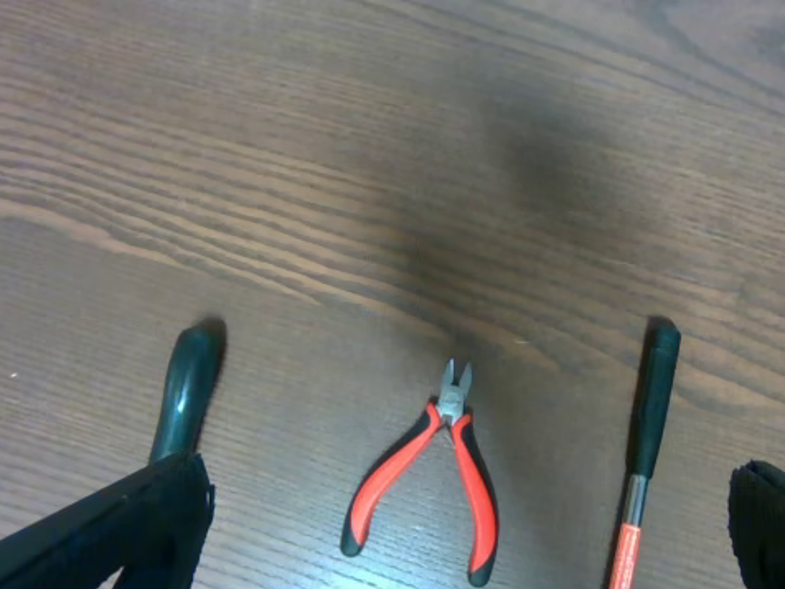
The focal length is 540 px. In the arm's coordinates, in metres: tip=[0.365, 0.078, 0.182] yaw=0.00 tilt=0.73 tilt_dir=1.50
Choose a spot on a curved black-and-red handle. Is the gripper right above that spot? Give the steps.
Curved black-and-red handle: pixel (396, 459)
Going straight down, the gripper lands at: (447, 461)
Offset right in the image: about -0.026 m
Offset up in the image: about 0.001 m
Image right, in the arm's axes = (cos(yaw), sin(yaw)) = (cos(0.00), sin(0.00)) = (1.000, 0.000)
Image up, in the arm's axes = (-sin(yaw), cos(yaw)) = (0.000, 1.000)
Move = offset right * image right + offset up * image up = -0.026 * (1.000, 0.000) + 0.001 * (0.000, 1.000) = (-0.026, 0.001) m
Target = tip + move = (0.365, 0.078) + (-0.026, 0.001) = (0.339, 0.079) m
Length of the move = sqrt((-0.026)^2 + 0.001^2) = 0.026 m
Lined up (within 0.02 m)? 0.026 >= 0.02, so no
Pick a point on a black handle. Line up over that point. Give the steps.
Black handle: pixel (198, 348)
Going straight down, the gripper lands at: (447, 461)
Offset right in the image: about -0.127 m
Offset up in the image: about 0.053 m
Image right, in the arm's axes = (cos(yaw), sin(yaw)) = (cos(0.00), sin(0.00)) = (1.000, 0.000)
Image up, in the arm's axes = (-sin(yaw), cos(yaw)) = (0.000, 1.000)
Move = offset right * image right + offset up * image up = -0.127 * (1.000, 0.000) + 0.053 * (0.000, 1.000) = (-0.127, 0.053) m
Target = tip + move = (0.365, 0.078) + (-0.127, 0.053) = (0.238, 0.131) m
Length of the move = sqrt((-0.127)^2 + 0.053^2) = 0.138 m
Lined up already (within 0.02 m)? 0.138 >= 0.02, so no
